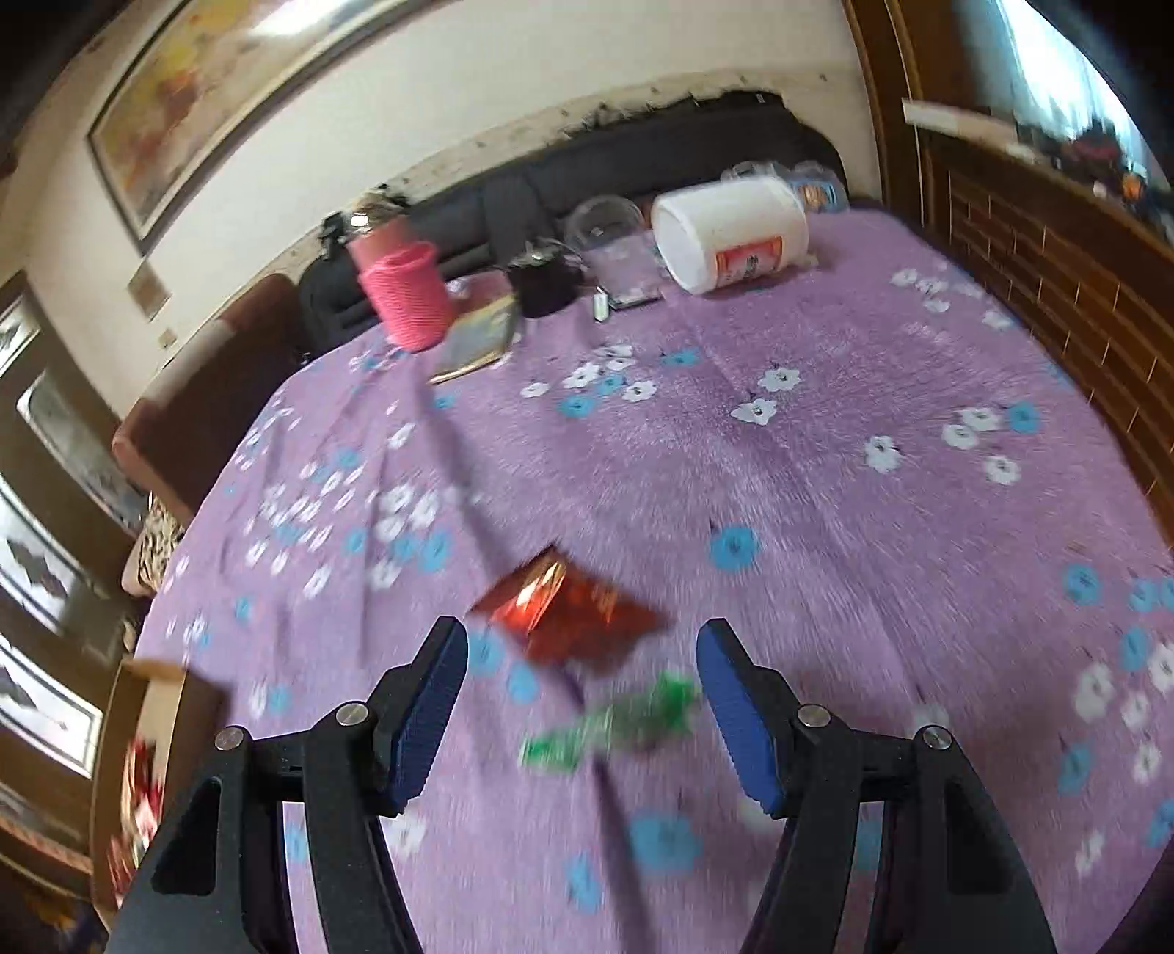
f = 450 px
Input: Find the dark red foil bag at column 548, row 604 in the image. Is the cloth at column 841, row 459 to the right or left of it?
Output: right
Input: On the screen, to get to the dark red foil bag at column 548, row 604, which vertical direction does the cloth at column 841, row 459 need to take?
Output: down
